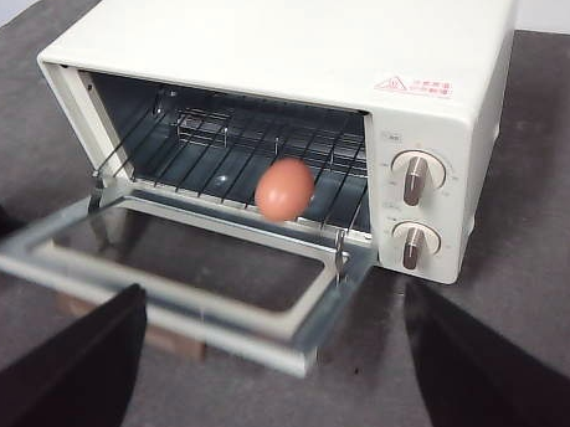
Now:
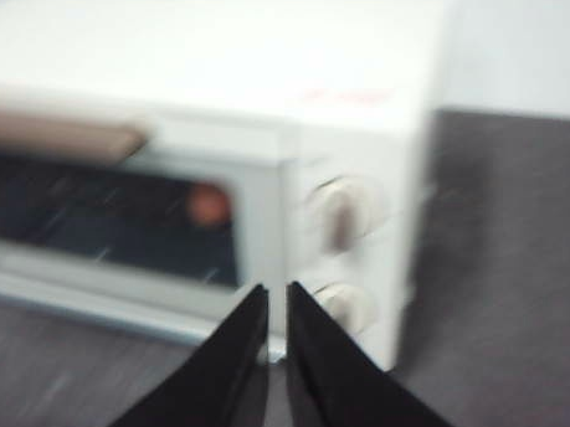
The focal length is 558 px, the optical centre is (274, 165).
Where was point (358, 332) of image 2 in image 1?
[428, 255]
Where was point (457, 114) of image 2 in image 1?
[537, 36]
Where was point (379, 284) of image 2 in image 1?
[446, 223]
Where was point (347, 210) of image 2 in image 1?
[419, 174]
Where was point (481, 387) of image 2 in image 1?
[532, 296]
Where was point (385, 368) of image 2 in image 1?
[451, 281]
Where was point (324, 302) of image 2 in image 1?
[402, 234]
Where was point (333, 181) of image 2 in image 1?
[408, 151]
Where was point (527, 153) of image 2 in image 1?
out of view
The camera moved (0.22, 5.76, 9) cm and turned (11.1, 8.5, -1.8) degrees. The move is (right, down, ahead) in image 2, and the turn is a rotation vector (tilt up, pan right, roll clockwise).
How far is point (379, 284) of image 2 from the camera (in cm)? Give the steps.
Same point in image 1: (446, 223)
Lens distortion: small
Corrected for the turn = (446, 223) rotated by (-11.1, -8.5, 1.8) degrees = (360, 336)
Shift in y = 336 − 284 = 52 px
Pixels from centre = 336 − 165 = 171 px
Depth = (focal length × move down − pixels from centre × move ahead) ÷ shift = (558 × 5.76 − 171 × 9) ÷ 52 = (3214.08 − 1539) ÷ 52 = 1675.08 ÷ 52 = 32.2 cm
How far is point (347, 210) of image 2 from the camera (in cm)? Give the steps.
Same point in image 1: (419, 174)
Lens distortion: small
Corrected for the turn = (419, 174) rotated by (-11.1, -8.5, 1.8) degrees = (333, 286)
Shift in y = 286 − 210 = 76 px
Pixels from centre = 286 − 165 = 121 px
Depth = (focal length × move down − pixels from centre × move ahead) ÷ shift = (558 × 5.76 − 121 × 9) ÷ 76 = (3214.08 − 1089) ÷ 76 = 2125.08 ÷ 76 = 28.0 cm
